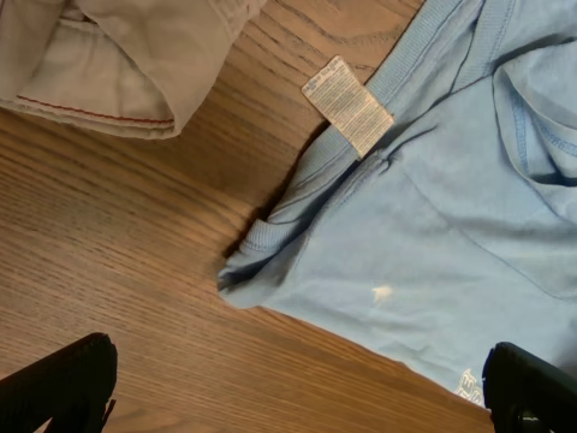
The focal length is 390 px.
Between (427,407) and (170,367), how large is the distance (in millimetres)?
208

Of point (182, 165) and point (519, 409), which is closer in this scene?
point (519, 409)

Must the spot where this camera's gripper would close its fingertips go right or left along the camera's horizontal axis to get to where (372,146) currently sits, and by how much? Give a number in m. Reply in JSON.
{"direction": "right", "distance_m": 0.043}

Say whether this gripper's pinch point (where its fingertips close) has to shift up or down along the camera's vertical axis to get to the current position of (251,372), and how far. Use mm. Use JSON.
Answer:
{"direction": "down", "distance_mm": 73}

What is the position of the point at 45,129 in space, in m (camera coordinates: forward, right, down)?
(0.188, -0.115, -0.041)

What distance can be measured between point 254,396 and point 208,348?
0.056 metres

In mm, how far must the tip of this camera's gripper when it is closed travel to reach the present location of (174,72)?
99

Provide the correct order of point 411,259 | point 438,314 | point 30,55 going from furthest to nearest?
point 438,314 > point 411,259 > point 30,55

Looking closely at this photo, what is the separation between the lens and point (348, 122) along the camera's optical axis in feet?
0.660

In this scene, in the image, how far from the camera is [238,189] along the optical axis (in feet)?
0.705

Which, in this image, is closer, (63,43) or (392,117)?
(63,43)

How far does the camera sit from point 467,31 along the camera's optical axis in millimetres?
198

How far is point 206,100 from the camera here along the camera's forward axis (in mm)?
194

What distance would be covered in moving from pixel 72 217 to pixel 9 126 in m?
0.050

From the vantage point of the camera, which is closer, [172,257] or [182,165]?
[182,165]

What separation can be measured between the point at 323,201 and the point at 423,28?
0.103 m

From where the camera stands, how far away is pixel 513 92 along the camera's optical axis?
21.1cm

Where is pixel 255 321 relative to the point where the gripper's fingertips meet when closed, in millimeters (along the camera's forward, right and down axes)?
(157, -24, 34)

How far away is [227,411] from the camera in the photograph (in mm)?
279

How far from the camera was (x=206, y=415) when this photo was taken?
0.277 metres

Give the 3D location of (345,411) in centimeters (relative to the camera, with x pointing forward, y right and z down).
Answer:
(30.0, 4.5, 15.2)

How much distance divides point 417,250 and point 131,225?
0.171 metres

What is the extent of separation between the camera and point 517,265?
0.267m

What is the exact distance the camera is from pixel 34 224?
204 mm

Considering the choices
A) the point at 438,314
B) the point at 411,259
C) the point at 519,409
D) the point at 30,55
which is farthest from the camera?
the point at 438,314

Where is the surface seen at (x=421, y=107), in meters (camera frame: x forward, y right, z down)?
(0.208, 0.072, -0.059)

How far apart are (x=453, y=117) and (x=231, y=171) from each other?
0.126m
